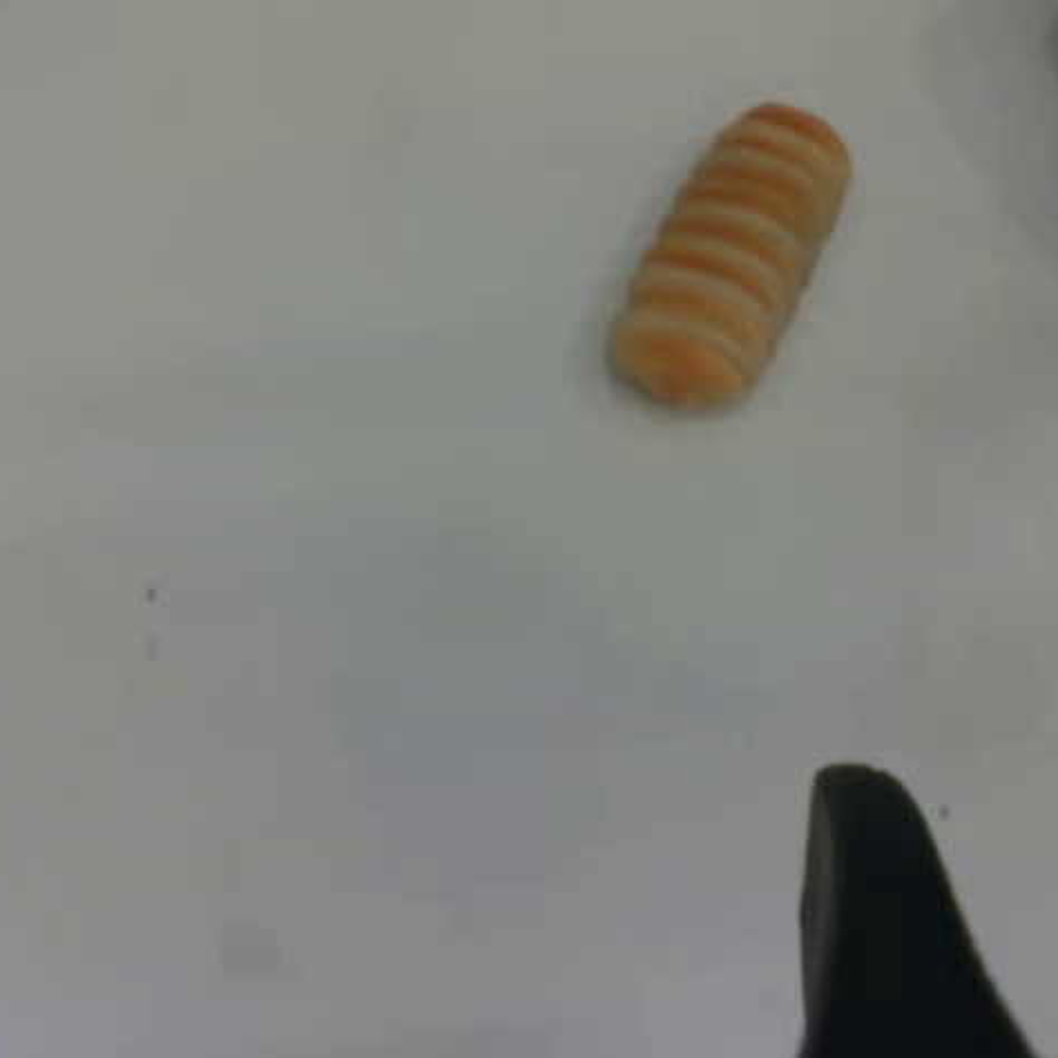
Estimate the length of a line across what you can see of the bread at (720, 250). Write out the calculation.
Real span ≈ 6.1 cm
Endpoints: (664, 224), (801, 289)
Span in the image = √((801 − 664)² + (289 − 224)²) = 152 px
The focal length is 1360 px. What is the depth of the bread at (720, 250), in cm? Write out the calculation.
Depth = focal length × real span ÷ span in the image = 1360 × 6.1 ÷ 152 = 54.6 cm
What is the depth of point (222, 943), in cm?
45.4
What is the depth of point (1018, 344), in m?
0.574
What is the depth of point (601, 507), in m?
0.531
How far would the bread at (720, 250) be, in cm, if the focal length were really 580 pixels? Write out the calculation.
Depth = focal length × real span ÷ span in the image = 580 × 6.1 ÷ 152 = 23.3 cm
